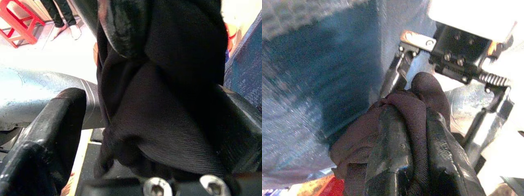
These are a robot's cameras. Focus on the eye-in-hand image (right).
<question>For this image, determine the depth of point <350, 67>. [centimeters]</question>
<answer>19.0 cm</answer>
<question>For this image, determine the depth of the dark garment @ <425, 87>. [centimeters]</question>
<answer>11.9 cm</answer>
<question>For this image, determine the depth of point <346, 80>. [centimeters]</question>
<answer>20.4 cm</answer>
